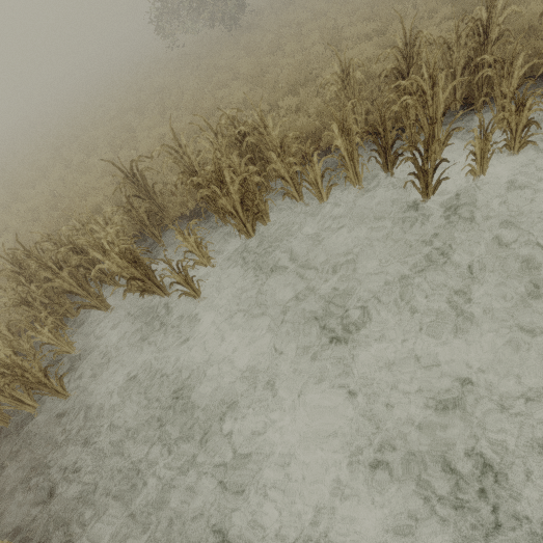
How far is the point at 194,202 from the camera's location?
324 inches

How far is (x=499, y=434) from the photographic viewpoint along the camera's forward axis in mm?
3336

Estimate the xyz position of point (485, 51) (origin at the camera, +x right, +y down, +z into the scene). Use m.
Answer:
(3.51, -3.62, 5.35)

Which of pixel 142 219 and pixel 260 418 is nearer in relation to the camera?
pixel 260 418

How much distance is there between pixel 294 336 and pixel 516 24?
750cm

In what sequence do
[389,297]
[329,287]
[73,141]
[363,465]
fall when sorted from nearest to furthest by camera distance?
1. [363,465]
2. [389,297]
3. [329,287]
4. [73,141]

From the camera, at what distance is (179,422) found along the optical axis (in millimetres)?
4683

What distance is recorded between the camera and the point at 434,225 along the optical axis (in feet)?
16.9

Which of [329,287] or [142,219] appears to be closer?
[329,287]

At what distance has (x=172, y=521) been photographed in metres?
3.89

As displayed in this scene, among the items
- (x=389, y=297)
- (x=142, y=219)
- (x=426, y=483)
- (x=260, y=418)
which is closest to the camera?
(x=426, y=483)

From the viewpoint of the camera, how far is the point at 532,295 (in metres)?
4.01

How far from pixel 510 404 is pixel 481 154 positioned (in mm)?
3475

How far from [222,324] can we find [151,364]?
1.36 metres

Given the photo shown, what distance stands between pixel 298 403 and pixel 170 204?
619 cm

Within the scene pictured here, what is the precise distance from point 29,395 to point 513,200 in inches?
326

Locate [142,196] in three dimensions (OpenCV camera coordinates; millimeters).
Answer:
(-2975, -1735, 7566)

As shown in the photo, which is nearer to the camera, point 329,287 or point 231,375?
point 231,375

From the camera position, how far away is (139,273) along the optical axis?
5830mm

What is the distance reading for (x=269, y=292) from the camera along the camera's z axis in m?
5.59

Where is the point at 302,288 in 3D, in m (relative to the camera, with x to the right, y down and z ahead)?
(0.50, 0.26, 5.38)

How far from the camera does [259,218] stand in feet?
20.8
